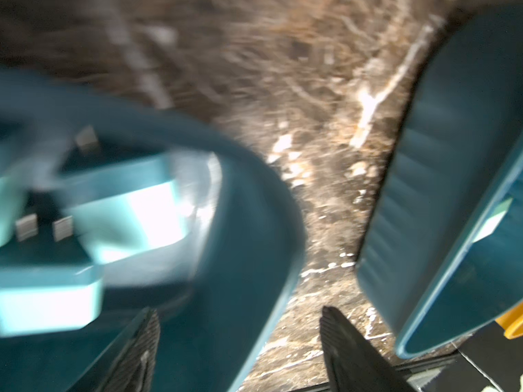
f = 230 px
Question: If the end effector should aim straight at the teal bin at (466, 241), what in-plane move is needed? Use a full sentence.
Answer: To line the gripper up with the teal bin at (466, 241), it should move 4.5 in to the right and 0.6 in up.

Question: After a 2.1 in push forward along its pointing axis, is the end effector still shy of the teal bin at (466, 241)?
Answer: No.

